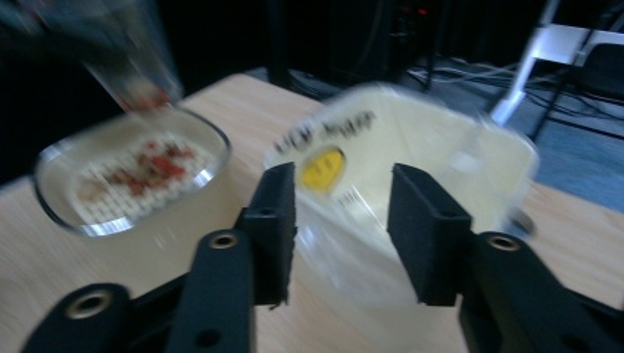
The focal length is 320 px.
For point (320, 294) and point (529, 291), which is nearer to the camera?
point (529, 291)

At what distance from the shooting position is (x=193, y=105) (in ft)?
1.906

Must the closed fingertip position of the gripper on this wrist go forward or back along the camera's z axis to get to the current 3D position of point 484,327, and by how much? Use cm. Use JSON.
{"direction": "back", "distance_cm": 4.7}

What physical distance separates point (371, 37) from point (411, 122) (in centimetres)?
128.3

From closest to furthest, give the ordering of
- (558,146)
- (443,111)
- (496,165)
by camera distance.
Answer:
(496,165), (443,111), (558,146)

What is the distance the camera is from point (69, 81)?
3.336 ft

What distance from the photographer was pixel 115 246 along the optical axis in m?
0.259

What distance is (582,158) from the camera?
1305 mm

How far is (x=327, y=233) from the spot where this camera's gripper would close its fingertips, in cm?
9.1

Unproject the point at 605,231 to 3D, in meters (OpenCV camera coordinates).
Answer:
(0.323, 0.059, 0.347)

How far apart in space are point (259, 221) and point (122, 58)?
17.4 centimetres

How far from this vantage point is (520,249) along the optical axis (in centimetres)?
6.5

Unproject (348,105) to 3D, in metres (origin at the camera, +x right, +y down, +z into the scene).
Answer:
(0.034, -0.066, 0.292)

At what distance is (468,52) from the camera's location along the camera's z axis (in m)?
1.917

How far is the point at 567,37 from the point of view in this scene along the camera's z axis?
1332 millimetres

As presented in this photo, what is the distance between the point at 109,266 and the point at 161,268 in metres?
0.086

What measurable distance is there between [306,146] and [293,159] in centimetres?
1.8

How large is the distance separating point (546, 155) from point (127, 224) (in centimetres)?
157.9

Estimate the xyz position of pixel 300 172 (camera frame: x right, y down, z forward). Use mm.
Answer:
(-8, -4, 278)

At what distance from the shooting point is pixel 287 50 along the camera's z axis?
5.115 ft

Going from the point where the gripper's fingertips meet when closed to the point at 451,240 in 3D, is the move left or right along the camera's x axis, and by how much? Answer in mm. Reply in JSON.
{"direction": "right", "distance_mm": 23}

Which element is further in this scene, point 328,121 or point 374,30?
point 374,30

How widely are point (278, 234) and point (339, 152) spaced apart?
24.9 cm

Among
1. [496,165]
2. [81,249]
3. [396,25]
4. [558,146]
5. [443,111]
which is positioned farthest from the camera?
[396,25]

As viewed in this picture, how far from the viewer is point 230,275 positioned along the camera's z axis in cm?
6.0

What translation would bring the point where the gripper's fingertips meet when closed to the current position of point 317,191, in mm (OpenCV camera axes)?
(-3, 6, 201)

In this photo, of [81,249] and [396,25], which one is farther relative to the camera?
[396,25]
